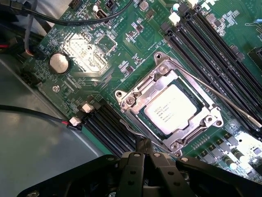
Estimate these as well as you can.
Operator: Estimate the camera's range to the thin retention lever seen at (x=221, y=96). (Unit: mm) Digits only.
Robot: 161
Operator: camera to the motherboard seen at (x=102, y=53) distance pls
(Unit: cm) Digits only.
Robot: 16
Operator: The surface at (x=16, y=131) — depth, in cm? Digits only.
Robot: 18
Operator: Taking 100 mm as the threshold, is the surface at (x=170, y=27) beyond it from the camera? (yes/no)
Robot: Yes
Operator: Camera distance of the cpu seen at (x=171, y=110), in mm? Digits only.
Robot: 163
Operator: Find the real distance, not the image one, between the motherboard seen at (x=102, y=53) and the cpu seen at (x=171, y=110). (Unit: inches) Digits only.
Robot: 4
